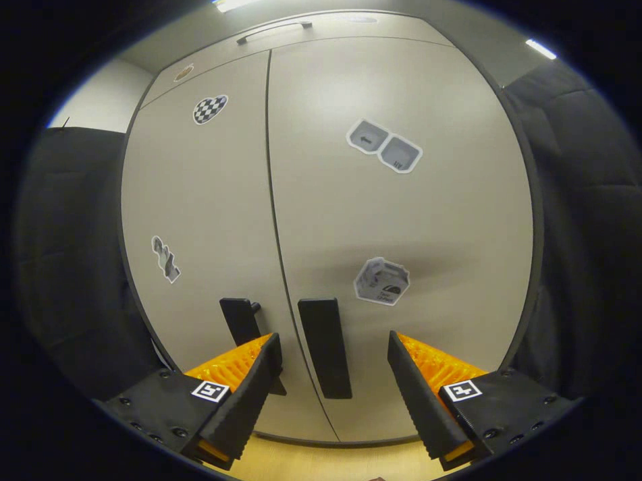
how far away is the point at x=190, y=148 from the camera in this shot
Answer:
About 186 millimeters from the camera.
is the point at x=395, y=276 closer than 100 millimeters to the camera
Answer:
No.
Give me the direct distance from the point at x=377, y=328 to the point at x=395, y=276.
Answer:
Estimated: 60 millimeters.
Say whether the point at x=309, y=113 is located less than 270 millimeters from the camera that shot this.
Answer:
Yes.
